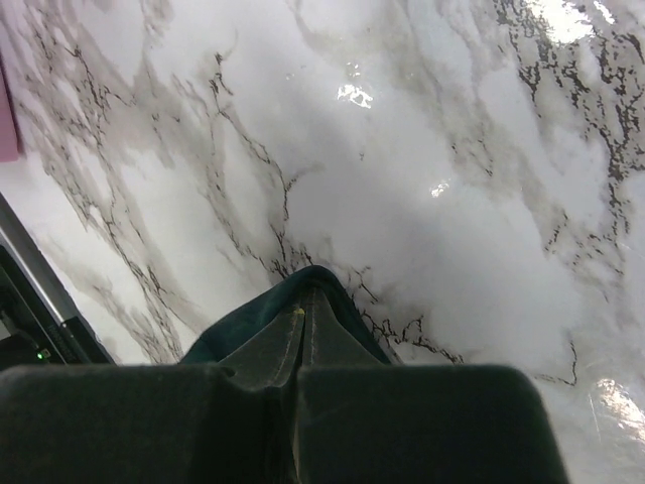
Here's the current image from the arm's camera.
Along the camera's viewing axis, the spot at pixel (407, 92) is 11.3 cm out.
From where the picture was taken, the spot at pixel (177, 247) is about 19.3 cm away.
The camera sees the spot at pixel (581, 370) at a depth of 11.2 cm.
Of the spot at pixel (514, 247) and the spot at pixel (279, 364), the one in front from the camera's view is the spot at pixel (279, 364).
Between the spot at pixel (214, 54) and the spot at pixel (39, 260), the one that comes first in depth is the spot at pixel (214, 54).
